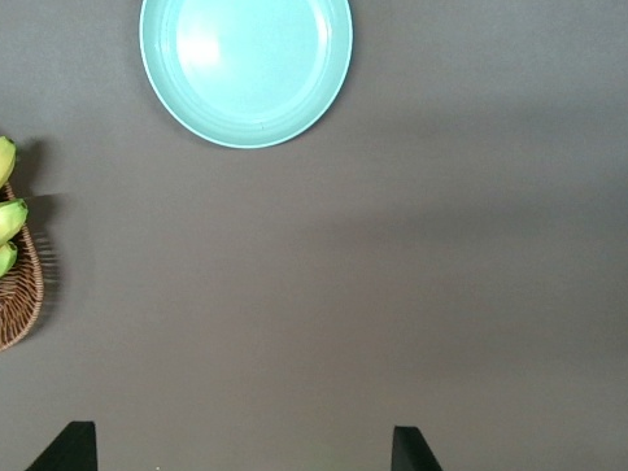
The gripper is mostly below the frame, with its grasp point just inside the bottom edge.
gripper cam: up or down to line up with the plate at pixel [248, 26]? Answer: up
